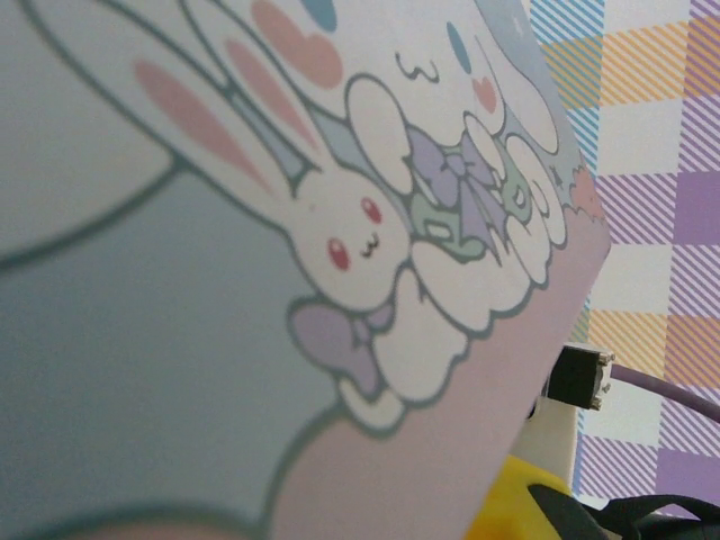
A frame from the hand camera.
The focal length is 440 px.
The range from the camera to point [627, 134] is 55.1 cm.
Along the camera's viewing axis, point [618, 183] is 56.0 cm out.
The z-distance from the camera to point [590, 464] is 60.5 cm.
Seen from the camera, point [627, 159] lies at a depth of 55.4 cm.
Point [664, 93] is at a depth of 53.1 cm.
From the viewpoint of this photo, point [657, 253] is 54.9 cm away.
